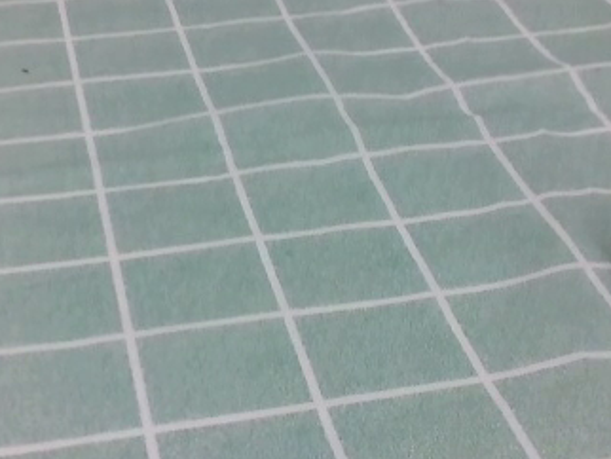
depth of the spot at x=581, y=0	56.3 cm
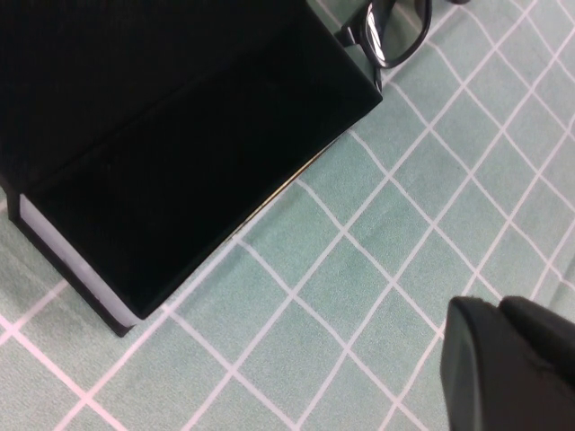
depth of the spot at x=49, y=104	19.1 cm
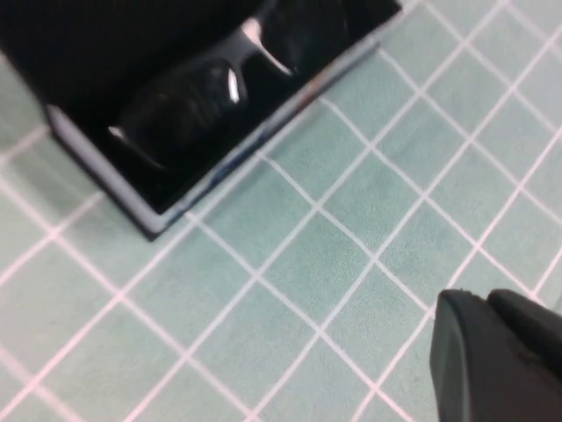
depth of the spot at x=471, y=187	29.2 cm
